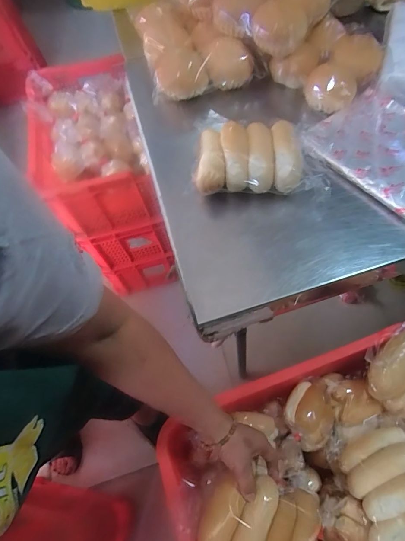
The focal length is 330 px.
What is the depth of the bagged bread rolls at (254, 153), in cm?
48.9
